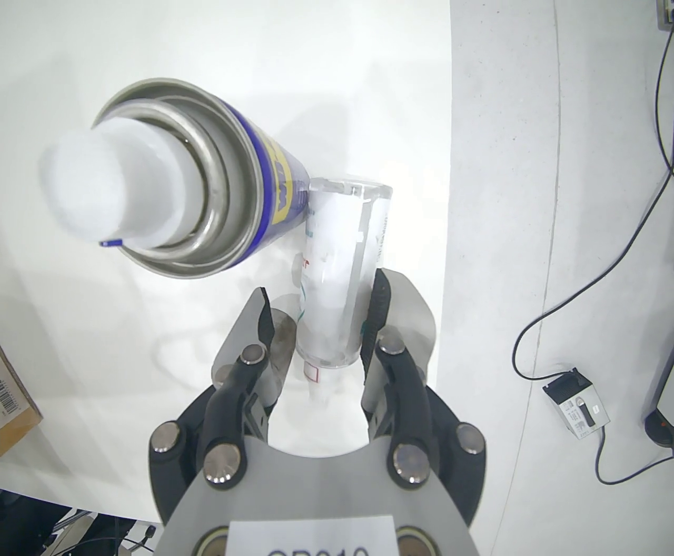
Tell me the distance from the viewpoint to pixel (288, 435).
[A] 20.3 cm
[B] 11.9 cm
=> [A] 20.3 cm
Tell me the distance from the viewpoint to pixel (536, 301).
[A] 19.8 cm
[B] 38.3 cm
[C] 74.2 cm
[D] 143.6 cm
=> [C] 74.2 cm
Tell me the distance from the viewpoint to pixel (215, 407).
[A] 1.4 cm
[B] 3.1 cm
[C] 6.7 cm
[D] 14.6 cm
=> [C] 6.7 cm
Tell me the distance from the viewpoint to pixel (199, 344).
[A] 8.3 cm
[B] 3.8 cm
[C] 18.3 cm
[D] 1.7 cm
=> [C] 18.3 cm
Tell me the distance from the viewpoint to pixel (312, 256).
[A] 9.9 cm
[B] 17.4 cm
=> [A] 9.9 cm
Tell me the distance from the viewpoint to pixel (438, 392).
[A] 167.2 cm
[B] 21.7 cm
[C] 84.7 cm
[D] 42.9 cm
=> [C] 84.7 cm
